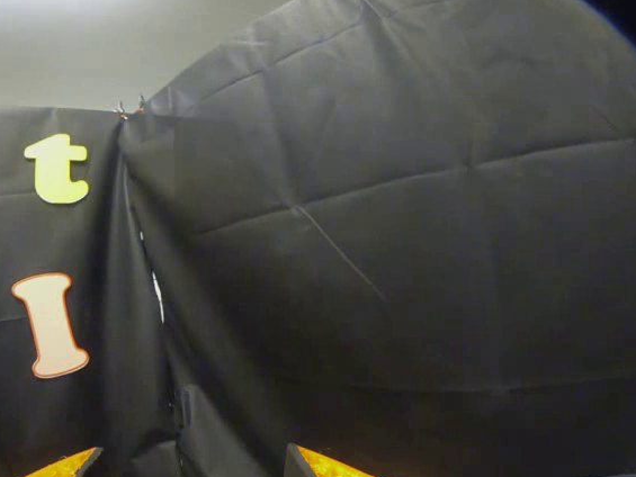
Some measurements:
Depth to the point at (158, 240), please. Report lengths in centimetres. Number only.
88.5
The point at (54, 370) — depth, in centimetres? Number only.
66.1
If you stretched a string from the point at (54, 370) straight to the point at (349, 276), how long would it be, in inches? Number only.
29.7
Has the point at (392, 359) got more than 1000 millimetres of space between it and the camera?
No.
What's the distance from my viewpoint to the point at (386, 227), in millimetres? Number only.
557
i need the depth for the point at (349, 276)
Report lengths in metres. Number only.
0.590
